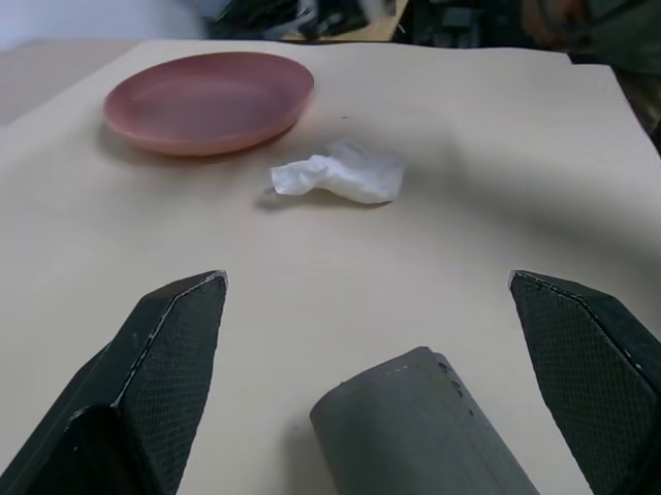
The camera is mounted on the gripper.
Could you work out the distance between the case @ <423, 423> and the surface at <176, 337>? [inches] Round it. Going straight from the case @ <423, 423> to the surface at <176, 337> covers 4 in.
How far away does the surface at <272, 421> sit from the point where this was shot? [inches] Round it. The camera is separated from the surface at <272, 421> by 7 in.
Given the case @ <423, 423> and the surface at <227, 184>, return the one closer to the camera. Out of the case @ <423, 423> and the surface at <227, 184>, closest to the camera is the case @ <423, 423>.
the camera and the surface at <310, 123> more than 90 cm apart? No.
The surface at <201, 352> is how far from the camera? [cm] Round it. Looking through the camera, the surface at <201, 352> is about 8 cm away.
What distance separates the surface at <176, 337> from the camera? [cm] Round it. The range from the camera to the surface at <176, 337> is 7 cm.
